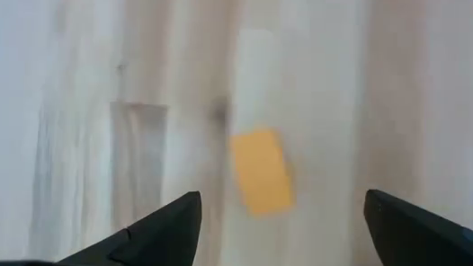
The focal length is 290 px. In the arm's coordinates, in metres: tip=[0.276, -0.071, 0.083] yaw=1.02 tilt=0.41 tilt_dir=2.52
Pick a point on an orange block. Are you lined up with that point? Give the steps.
Orange block: at (256, 150)
Spot straight below the gripper: (267, 190)
Gap right in the picture ≈ -0.007 m
Gap up in the picture ≈ 0.027 m
Picture right, in the arm's axes = (cos(yaw), sin(yaw)) = (cos(1.02), sin(1.02)) = (0.523, 0.852)
Picture up, in the arm's axes = (-sin(yaw), cos(yaw)) = (-0.852, 0.523)
Move = gap right × picture right + gap up × picture up = -0.007 × (0.523, 0.852) + 0.027 × (-0.852, 0.523) = (-0.027, 0.008) m
New position = tip + move = (0.276, -0.071) + (-0.027, 0.008) = (0.249, -0.063) m
Length of the move = √((-0.027)² + 0.008²) = 0.028 m
Lined up (within 0.02 m)? 0.028 ≥ 0.02, so no
